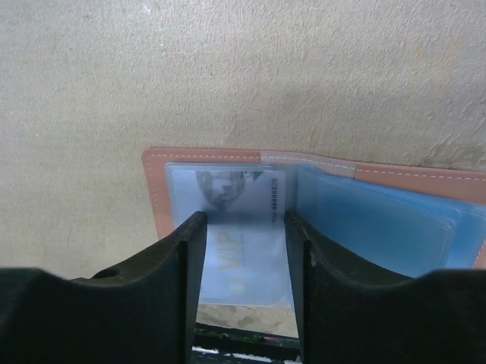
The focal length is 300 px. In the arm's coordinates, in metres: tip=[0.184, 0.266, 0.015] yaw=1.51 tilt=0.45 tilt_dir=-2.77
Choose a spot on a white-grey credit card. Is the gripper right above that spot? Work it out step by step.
White-grey credit card: at (240, 196)
Spot straight below the gripper: (246, 215)
Offset right in the picture ≈ -0.004 m
Offset up in the picture ≈ 0.011 m
Picture right, in the arm's axes = (cos(yaw), sin(yaw)) = (cos(1.51), sin(1.51)) = (0.061, 0.998)
Picture up, in the arm's axes = (-sin(yaw), cos(yaw)) = (-0.998, 0.061)
Move = offset right × picture right + offset up × picture up = -0.004 × (0.061, 0.998) + 0.011 × (-0.998, 0.061) = (-0.011, -0.003) m
Goal = tip + move = (0.184, 0.266) + (-0.011, -0.003) = (0.173, 0.263) m
Distance to move = √((-0.011)² + (-0.003)²) = 0.011 m
Lined up (within 0.02 m)? 0.011 < 0.02, so yes
